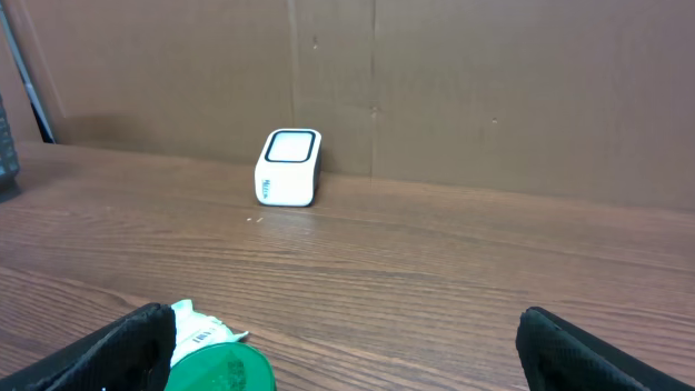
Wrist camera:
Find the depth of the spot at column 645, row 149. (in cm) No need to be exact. about 51 centimetres
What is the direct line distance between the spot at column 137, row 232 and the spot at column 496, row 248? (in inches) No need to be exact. about 19 inches
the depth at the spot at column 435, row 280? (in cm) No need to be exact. about 40 centimetres
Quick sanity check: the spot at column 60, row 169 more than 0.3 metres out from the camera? yep
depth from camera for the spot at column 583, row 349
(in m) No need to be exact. about 0.07 metres
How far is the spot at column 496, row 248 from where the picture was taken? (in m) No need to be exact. about 0.45 metres
